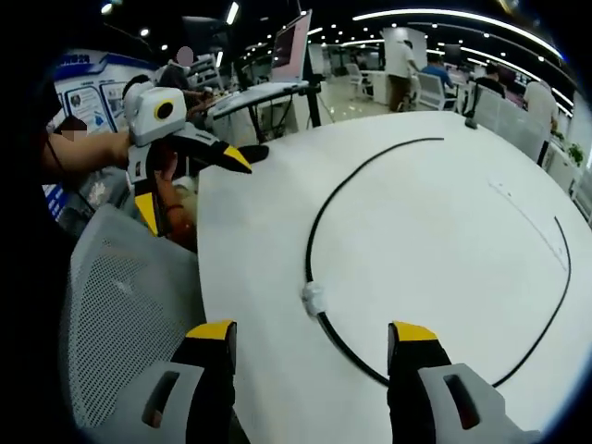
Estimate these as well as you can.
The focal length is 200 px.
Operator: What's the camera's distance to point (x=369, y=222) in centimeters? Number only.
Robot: 26.0
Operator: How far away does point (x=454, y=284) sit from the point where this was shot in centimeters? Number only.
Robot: 17.4
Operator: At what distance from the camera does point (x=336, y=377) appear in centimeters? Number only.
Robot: 13.9
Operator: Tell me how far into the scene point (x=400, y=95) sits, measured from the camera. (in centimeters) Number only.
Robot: 254.4
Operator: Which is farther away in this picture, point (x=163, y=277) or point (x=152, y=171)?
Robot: point (x=163, y=277)
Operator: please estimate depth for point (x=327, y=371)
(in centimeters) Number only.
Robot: 14.5
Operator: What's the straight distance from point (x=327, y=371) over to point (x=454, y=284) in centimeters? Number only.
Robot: 17.1
